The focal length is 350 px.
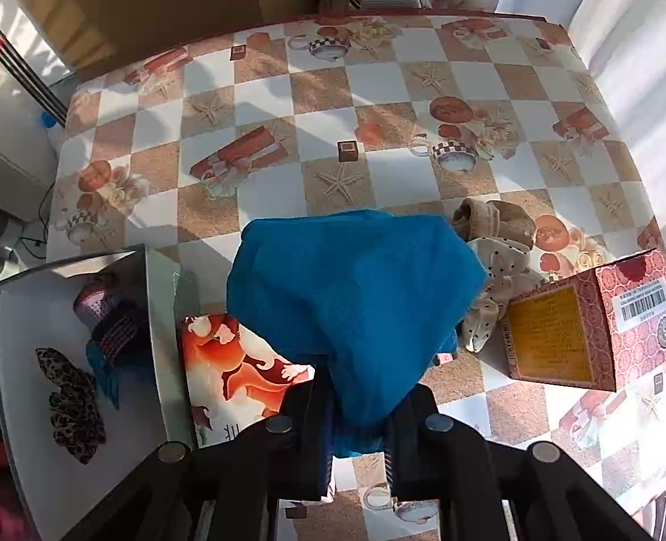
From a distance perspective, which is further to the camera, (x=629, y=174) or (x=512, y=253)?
(x=629, y=174)

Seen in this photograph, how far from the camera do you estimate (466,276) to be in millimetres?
95

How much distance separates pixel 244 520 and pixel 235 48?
472 mm

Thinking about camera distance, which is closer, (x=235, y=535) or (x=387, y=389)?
(x=235, y=535)

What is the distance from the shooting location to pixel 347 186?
1.101 feet

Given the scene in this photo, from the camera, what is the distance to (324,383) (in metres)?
0.095

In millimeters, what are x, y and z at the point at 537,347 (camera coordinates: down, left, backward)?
(61, -158, -237)

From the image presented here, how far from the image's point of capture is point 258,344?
23.9cm

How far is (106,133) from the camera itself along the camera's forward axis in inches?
14.06

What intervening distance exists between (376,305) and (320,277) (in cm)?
1.7

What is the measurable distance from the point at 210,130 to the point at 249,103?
0.176 ft

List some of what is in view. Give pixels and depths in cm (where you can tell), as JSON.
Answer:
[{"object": "checkered table", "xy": [365, 106], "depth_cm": 35.7}, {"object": "crumpled blue cloth", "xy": [354, 301], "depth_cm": 8.8}, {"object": "white tray", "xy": [22, 312]}, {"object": "polka-dot beige cloth", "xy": [497, 278], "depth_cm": 25.2}, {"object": "flowered tissue pack", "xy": [233, 375], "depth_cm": 23.4}]

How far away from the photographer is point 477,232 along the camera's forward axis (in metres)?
0.277

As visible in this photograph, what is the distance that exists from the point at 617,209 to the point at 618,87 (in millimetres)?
201

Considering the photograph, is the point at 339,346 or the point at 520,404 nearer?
the point at 339,346

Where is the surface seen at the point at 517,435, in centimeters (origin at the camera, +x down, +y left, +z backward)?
(16.1, -17.6, -27.9)

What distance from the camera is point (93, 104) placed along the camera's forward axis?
0.365 metres

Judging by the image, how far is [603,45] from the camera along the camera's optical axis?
1.051 feet
